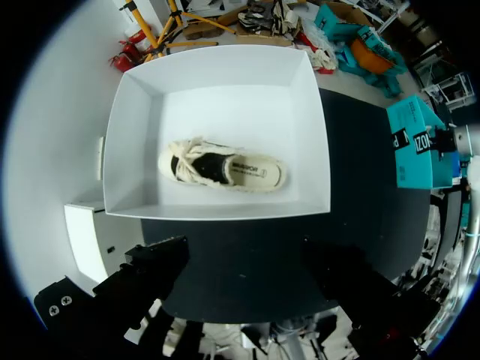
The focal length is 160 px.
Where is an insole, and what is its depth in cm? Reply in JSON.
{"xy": [252, 172], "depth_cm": 31.6}
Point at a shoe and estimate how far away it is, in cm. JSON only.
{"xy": [197, 161], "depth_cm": 27.6}
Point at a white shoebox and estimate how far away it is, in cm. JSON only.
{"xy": [249, 97], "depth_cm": 33.7}
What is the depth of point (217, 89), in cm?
33.6
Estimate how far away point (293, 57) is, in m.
0.225
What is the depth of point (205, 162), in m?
0.276
